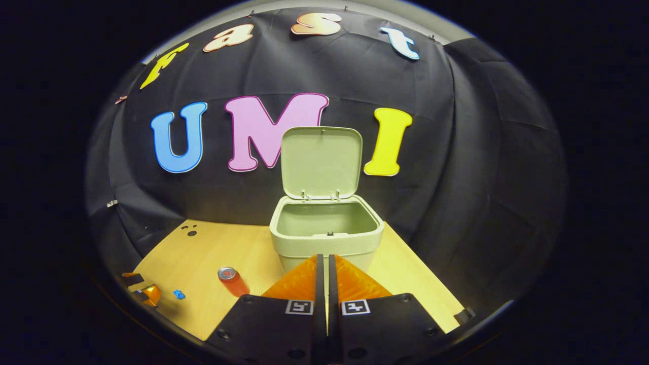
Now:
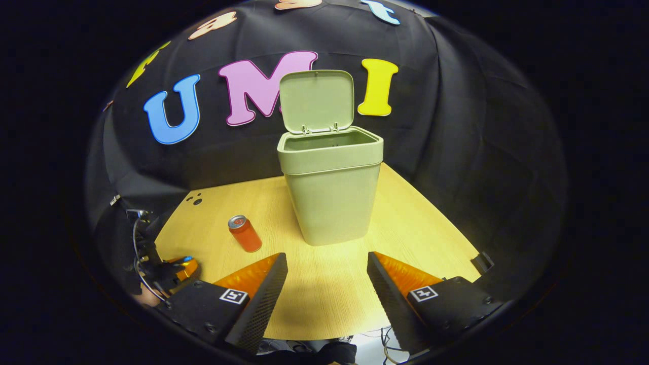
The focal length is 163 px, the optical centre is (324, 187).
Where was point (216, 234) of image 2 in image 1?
[203, 275]
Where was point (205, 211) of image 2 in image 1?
[197, 245]
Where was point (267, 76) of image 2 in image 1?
[274, 120]
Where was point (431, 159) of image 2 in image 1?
[434, 218]
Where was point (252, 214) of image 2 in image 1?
[244, 261]
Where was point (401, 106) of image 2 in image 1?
[410, 163]
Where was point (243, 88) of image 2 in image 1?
[248, 132]
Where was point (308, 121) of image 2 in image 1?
[308, 186]
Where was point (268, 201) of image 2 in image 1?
[262, 251]
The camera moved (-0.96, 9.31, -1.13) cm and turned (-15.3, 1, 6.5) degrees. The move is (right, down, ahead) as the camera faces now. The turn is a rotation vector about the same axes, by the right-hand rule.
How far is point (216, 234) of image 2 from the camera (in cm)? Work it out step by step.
Same point in image 1: (203, 275)
Lens distortion: too large to triangulate
Depth by eye ≈ 44.7 cm
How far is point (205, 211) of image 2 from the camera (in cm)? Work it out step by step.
Same point in image 1: (197, 245)
Lens distortion: too large to triangulate
Depth by eye ≈ 56.2 cm
